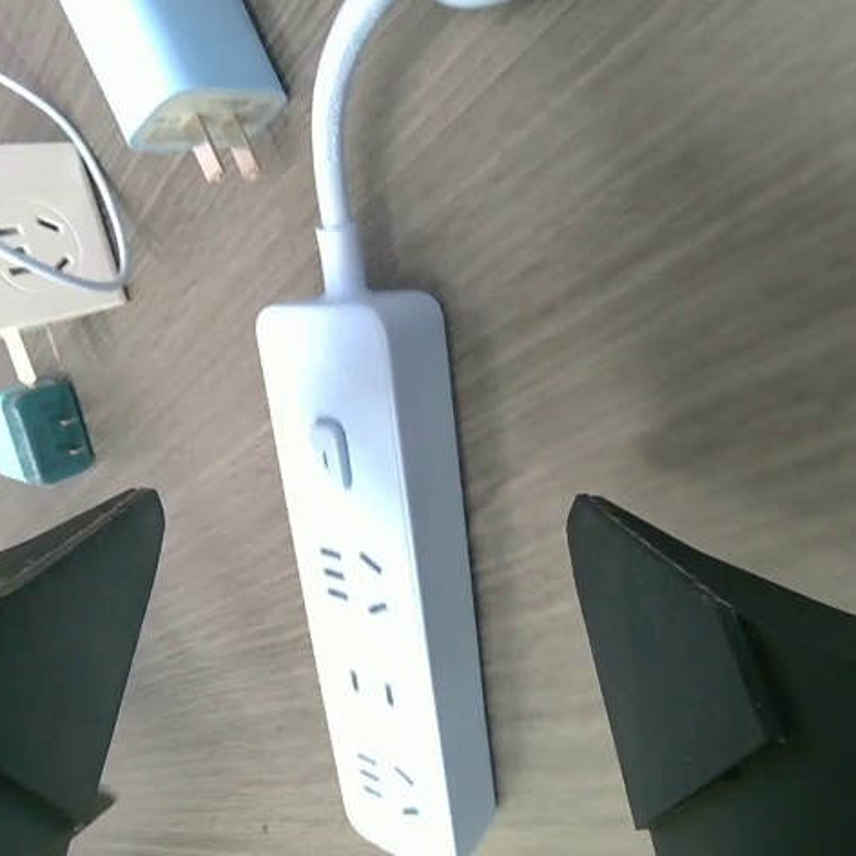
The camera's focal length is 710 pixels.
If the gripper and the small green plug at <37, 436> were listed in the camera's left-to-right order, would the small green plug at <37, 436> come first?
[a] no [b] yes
b
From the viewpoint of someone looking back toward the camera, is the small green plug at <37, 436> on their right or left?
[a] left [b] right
b
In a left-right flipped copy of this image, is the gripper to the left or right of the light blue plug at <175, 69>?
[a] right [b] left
b
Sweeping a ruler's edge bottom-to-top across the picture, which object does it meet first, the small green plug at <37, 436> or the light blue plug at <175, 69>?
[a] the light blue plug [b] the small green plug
b
